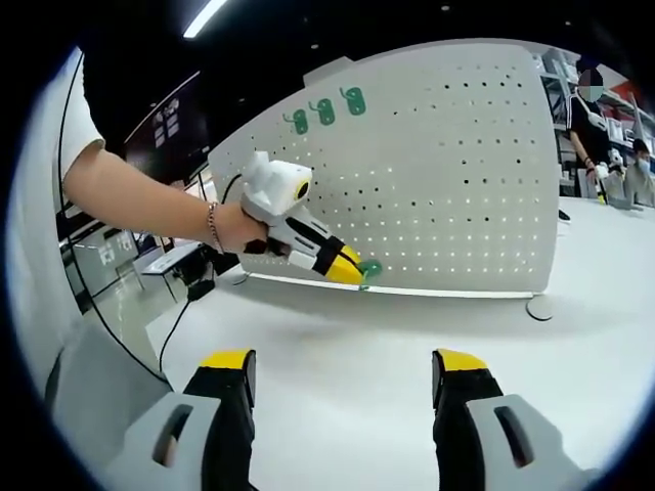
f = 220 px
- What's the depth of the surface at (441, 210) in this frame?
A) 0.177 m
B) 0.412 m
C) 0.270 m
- C
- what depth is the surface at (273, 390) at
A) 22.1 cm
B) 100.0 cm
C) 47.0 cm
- A
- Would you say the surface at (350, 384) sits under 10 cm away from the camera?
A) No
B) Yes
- A
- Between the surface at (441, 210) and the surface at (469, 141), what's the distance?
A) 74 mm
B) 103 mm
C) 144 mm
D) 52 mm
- B
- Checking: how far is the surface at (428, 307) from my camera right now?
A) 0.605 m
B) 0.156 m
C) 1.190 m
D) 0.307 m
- D
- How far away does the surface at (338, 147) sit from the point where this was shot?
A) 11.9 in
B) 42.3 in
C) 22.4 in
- A
